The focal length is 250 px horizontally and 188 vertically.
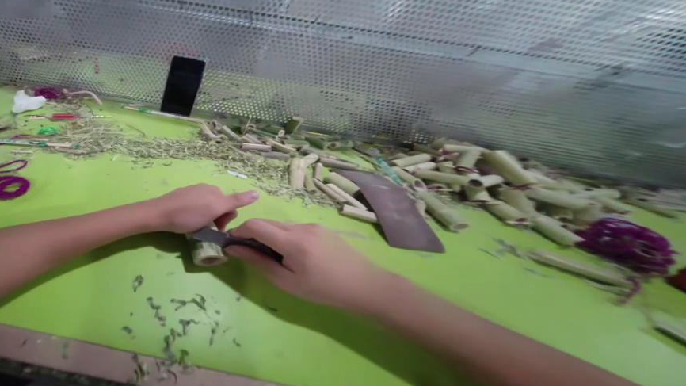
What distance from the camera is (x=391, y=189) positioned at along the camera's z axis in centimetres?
53.5

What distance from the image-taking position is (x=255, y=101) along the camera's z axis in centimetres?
56.6

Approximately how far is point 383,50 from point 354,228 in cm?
42.9

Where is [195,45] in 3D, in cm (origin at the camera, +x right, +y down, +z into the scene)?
(-23.2, -38.2, 41.1)

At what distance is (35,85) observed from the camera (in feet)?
1.006

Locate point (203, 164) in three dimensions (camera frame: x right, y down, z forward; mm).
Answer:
(-196, -58, 391)

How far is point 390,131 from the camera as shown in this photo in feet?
2.543

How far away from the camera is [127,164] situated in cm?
29.9

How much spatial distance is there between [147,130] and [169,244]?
33.6cm

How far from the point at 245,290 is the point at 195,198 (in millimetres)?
128

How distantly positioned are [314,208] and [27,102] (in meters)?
0.585

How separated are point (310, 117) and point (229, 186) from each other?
0.359 m

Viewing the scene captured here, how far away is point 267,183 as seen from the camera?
435 millimetres

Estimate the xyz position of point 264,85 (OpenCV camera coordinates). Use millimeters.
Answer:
(-130, -305, 544)

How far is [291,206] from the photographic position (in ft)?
1.384

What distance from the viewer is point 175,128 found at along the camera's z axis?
44.4 centimetres

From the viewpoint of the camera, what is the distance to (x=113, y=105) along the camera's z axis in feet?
1.337

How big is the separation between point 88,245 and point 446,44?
69.4cm
